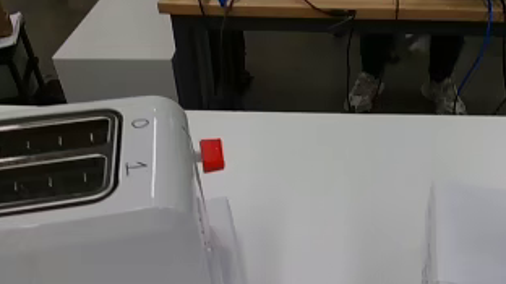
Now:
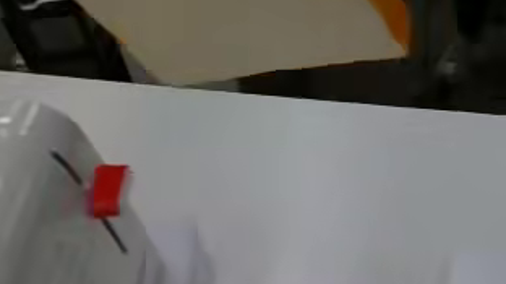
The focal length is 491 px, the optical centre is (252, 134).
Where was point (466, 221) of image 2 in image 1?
[428, 187]
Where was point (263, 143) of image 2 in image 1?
[267, 147]
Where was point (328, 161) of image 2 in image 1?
[321, 155]
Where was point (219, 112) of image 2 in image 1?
[225, 127]
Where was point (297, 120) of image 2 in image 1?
[289, 129]
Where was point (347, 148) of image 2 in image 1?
[333, 145]
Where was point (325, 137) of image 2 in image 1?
[314, 139]
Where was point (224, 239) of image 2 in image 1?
[256, 217]
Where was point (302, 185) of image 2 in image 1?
[306, 174]
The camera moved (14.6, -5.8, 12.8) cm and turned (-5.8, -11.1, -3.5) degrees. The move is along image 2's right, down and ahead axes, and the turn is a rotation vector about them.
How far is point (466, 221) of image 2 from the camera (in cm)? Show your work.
Same point in image 1: (428, 187)
Lens distortion: small
With the camera's turn undone = (428, 187) rotated by (5.8, 11.1, 3.5) degrees = (541, 154)
Parallax in x = 541 − 466 = 75 px
Pixels from centre = 541 − 252 = 289 px
Depth = (focal length × move right − pixels from centre × move ahead) ÷ parallax = (491 × 14.6 − 289 × 12.8) ÷ 75 = (7168.6 − 3699.2) ÷ 75 = 3469.4 ÷ 75 = 46.3 cm
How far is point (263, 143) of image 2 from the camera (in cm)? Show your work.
Same point in image 1: (267, 147)
Lens distortion: small
With the camera's turn undone = (267, 147) rotated by (5.8, 11.1, 3.5) degrees = (365, 101)
Parallax in x = 365 − 263 = 102 px
Pixels from centre = 365 − 252 = 113 px
Depth = (focal length × move right − pixels from centre × move ahead) ÷ parallax = (491 × 14.6 − 113 × 12.8) ÷ 102 = (7168.6 − 1446.4) ÷ 102 = 5722.2 ÷ 102 = 56.1 cm
